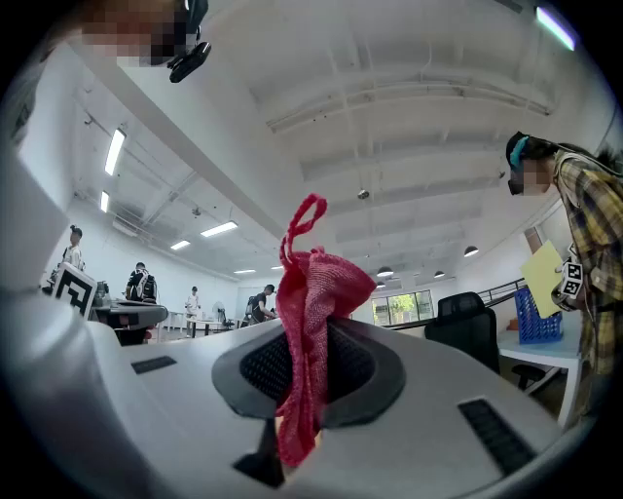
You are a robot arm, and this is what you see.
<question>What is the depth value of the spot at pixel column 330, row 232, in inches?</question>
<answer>176.8 in or so.</answer>
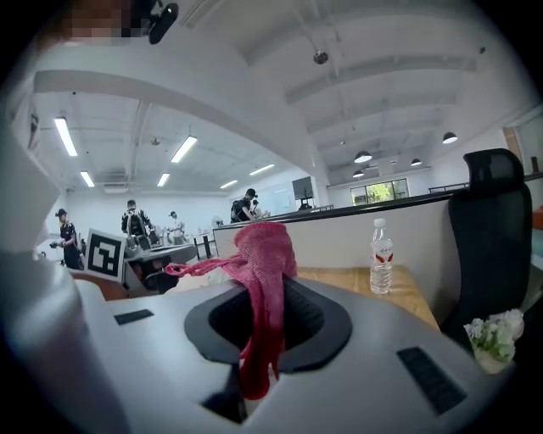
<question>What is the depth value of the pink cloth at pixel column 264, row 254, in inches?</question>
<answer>3.8 in or so.</answer>
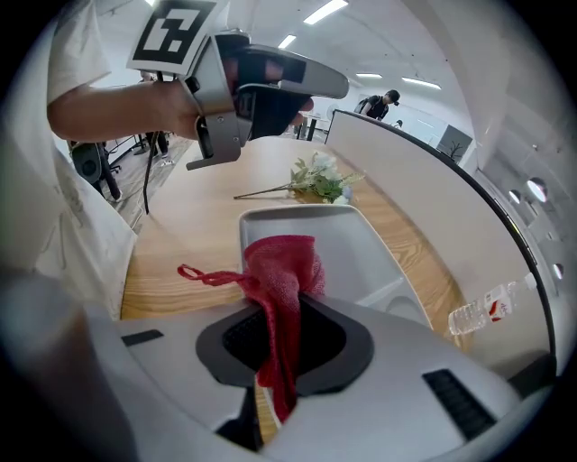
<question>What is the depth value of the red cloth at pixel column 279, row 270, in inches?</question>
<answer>3.8 in or so.</answer>
